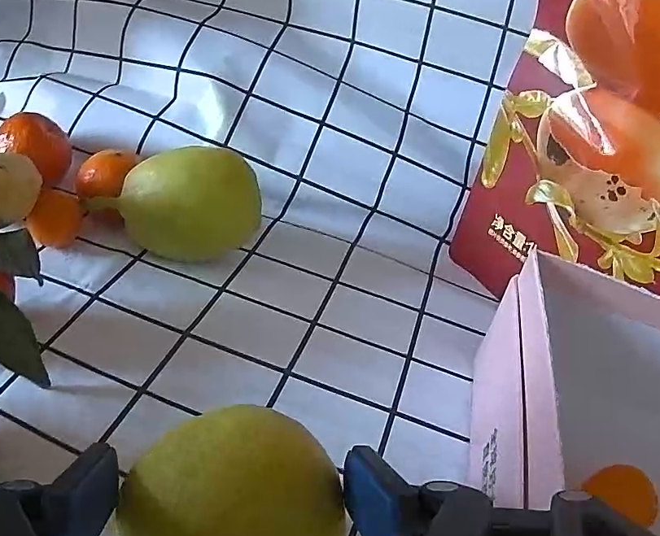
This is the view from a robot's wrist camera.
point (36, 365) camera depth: 20 centimeters
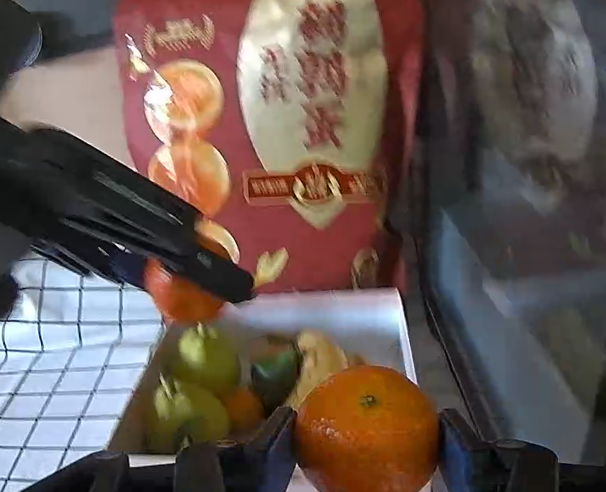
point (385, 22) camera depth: 40 centimeters
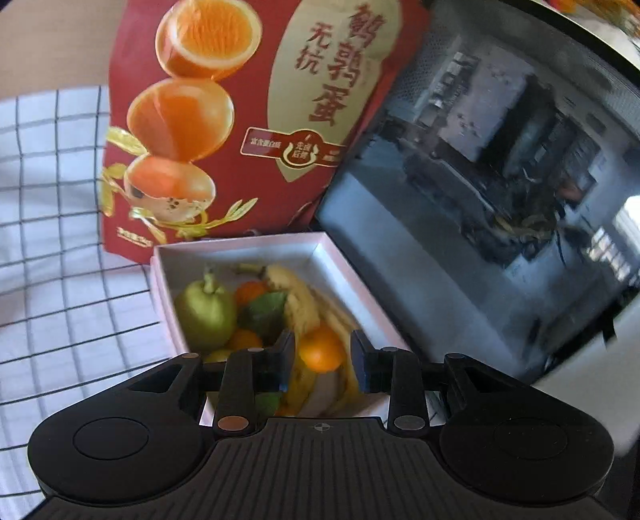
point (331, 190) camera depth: 39 centimeters
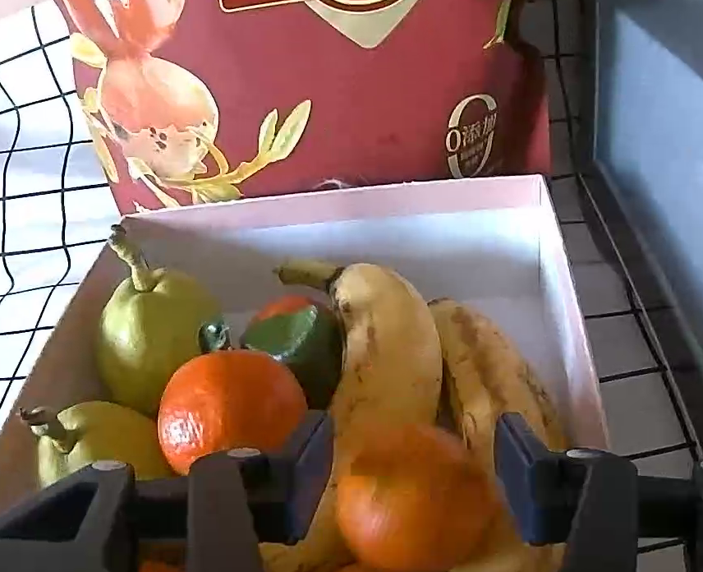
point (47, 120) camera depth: 39 centimeters
